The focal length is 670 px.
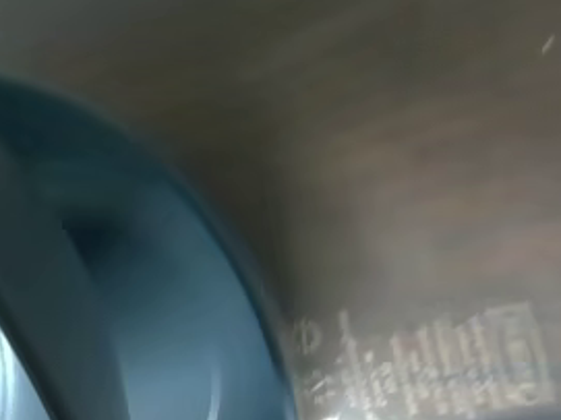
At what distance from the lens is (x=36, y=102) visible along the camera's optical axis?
212mm

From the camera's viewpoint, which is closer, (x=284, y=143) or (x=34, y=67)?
(x=284, y=143)

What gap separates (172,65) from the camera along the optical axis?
205 mm

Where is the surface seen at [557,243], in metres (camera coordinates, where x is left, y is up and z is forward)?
(-0.066, -0.009, 0.183)

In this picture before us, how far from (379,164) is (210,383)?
0.078 m

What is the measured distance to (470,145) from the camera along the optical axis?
0.184 meters

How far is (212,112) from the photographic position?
0.201 meters

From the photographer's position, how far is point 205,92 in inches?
7.96

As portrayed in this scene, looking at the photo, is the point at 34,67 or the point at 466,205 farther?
the point at 34,67

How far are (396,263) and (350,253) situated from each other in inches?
0.47

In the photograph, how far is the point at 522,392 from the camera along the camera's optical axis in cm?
18.6

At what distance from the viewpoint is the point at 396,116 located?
0.616ft

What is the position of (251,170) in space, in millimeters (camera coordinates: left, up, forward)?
(9, 11, 198)

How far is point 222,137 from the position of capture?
0.201 m

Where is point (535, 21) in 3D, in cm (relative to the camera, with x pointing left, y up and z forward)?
(-5.8, 4.4, 18.0)

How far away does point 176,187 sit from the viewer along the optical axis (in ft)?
0.668

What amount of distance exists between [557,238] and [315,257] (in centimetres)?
5.8

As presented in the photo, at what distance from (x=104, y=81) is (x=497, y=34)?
0.110m

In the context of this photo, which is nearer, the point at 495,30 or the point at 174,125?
the point at 495,30

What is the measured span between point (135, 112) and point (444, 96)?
8.7cm
